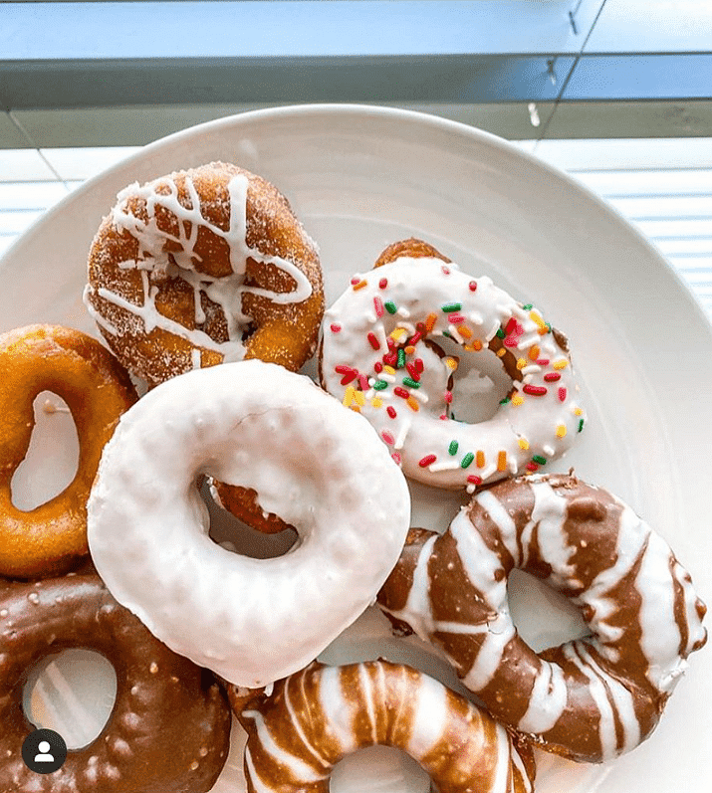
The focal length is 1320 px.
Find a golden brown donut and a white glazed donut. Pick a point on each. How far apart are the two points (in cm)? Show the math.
Golden brown donut: at (204, 274), depth ≈ 41.4 cm
White glazed donut: at (288, 483), depth ≈ 37.8 cm
Difference across the image ≈ 6.9 cm
Depth difference = 41.4 - 37.8 = 3.6 cm
Total distance = sqrt(difference across the image^2 + depth difference^2) = sqrt(6.9^2 + 3.6^2) = 7.8 cm
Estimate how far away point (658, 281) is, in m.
0.44
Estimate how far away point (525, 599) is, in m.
0.43
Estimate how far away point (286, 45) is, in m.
0.46
